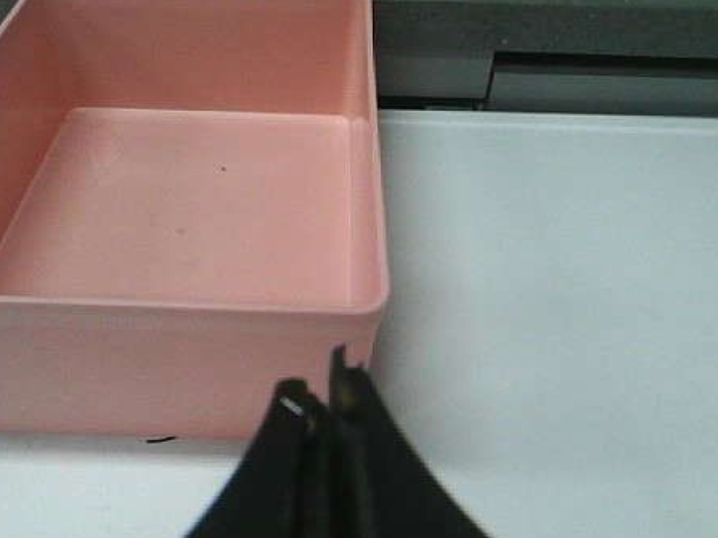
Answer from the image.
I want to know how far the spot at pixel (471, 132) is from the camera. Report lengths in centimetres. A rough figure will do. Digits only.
60
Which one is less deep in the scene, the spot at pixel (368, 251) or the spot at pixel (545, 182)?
spot at pixel (368, 251)
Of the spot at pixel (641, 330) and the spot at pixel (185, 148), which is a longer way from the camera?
spot at pixel (185, 148)
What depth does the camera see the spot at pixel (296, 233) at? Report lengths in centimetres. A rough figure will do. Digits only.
50
